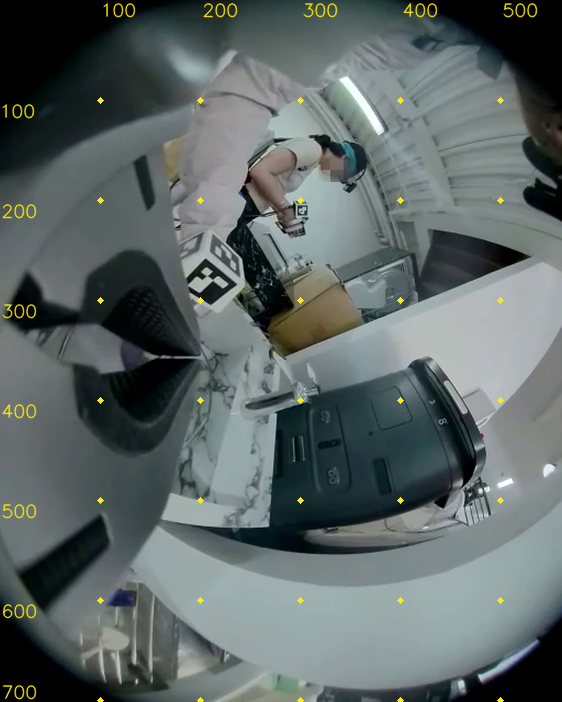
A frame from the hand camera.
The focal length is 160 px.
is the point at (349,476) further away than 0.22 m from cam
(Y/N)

Y

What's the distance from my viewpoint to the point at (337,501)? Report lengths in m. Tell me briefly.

0.424 m or so.

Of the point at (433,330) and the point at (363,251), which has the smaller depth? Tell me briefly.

The point at (433,330), I think.

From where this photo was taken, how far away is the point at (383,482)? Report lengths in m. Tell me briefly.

Its depth is about 0.394 m.

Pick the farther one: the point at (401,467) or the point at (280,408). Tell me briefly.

The more distant is the point at (401,467).

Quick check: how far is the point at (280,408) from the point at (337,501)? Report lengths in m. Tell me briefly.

Roughly 0.427 m in a straight line.

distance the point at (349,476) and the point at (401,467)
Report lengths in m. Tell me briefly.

Estimated: 0.168 m.

